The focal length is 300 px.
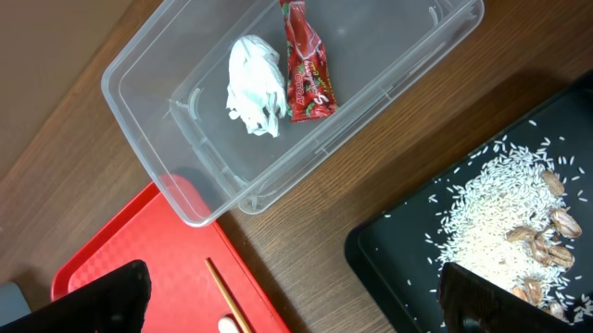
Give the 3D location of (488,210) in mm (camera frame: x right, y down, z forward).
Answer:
(181, 42, 276)

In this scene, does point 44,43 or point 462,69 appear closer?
point 462,69

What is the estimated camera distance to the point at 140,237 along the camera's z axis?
39.7cm

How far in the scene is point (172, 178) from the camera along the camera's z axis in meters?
0.276

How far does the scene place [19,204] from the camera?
0.476 metres

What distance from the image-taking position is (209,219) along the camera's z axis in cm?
25.0

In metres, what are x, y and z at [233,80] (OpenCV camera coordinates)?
(-0.066, -0.093, 0.325)

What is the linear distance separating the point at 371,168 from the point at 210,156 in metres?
0.189

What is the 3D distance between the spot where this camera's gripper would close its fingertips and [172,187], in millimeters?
204

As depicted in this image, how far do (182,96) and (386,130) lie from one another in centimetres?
24.7

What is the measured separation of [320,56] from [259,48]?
0.207ft

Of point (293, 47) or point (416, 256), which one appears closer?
point (416, 256)

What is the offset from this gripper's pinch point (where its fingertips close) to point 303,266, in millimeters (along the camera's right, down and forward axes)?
(11, 78, 239)

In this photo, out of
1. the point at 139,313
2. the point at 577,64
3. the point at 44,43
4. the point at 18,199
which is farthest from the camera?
the point at 18,199

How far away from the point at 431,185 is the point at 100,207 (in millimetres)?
432

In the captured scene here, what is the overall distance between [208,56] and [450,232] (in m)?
0.327

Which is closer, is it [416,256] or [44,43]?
[416,256]

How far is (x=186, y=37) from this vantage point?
307 millimetres

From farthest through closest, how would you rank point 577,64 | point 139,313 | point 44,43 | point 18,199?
point 18,199 → point 44,43 → point 577,64 → point 139,313

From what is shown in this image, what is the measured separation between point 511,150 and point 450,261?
11.7 cm

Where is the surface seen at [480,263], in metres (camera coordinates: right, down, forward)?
(0.174, 0.091, 0.277)

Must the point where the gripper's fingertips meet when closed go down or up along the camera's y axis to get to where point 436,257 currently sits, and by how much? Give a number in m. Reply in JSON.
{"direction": "down", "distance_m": 0.055}

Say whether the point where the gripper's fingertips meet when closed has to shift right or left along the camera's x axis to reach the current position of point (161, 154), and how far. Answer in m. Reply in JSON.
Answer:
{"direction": "left", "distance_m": 0.126}

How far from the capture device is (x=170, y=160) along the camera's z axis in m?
0.290

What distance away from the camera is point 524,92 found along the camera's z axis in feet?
0.894

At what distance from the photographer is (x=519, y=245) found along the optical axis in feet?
0.878

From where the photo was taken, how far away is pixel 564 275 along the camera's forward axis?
25.7 cm
